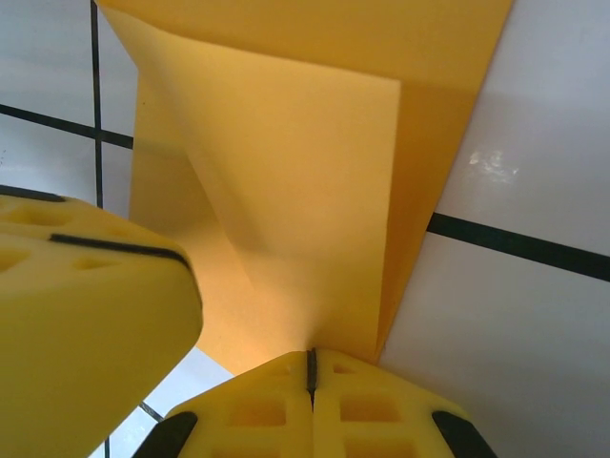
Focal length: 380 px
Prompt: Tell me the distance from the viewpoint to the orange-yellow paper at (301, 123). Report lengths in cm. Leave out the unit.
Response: 8

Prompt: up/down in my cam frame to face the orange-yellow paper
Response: up

